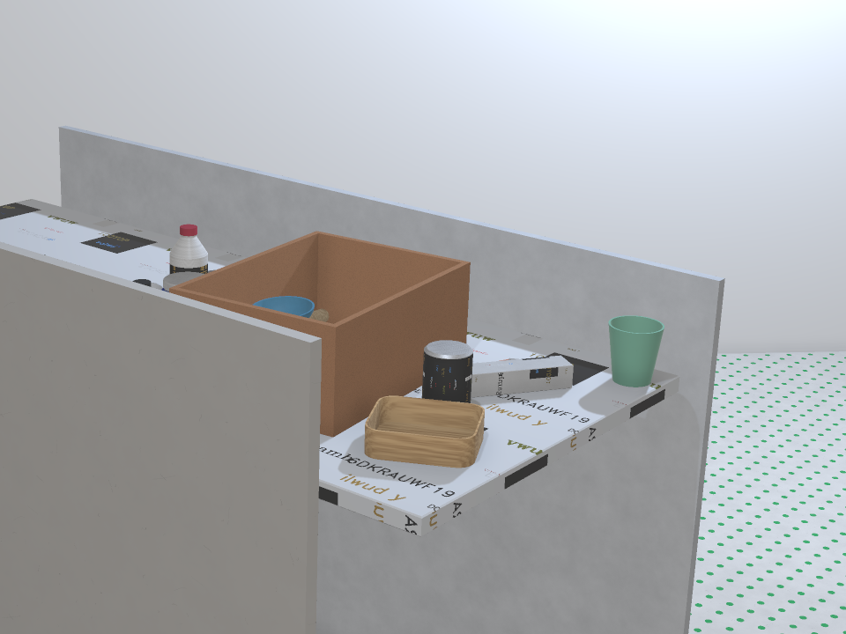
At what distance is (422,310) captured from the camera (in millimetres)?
2538

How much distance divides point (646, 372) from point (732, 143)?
258.0cm

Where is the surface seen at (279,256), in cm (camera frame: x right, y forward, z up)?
(-23.6, 268.6, 9.9)

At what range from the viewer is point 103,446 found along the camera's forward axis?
6.924 ft

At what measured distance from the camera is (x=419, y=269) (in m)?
2.69

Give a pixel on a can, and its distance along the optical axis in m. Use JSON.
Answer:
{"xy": [448, 371], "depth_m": 2.407}

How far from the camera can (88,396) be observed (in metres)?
2.10

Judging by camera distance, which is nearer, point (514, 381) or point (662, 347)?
point (514, 381)

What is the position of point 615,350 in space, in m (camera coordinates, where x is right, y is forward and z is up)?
(0.308, 2.605, -0.053)

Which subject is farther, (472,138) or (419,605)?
(472,138)

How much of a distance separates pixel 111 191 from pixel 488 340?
1.12 meters

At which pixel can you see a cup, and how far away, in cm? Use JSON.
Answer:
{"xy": [634, 349], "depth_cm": 258.5}

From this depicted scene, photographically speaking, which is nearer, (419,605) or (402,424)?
(402,424)

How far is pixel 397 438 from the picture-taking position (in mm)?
2290

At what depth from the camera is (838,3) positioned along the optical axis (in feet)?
16.23

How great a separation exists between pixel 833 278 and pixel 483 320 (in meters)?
2.54

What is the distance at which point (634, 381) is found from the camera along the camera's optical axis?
2.61 metres

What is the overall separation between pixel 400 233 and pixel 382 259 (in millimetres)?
363

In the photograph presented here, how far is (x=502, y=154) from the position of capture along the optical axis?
16.191ft
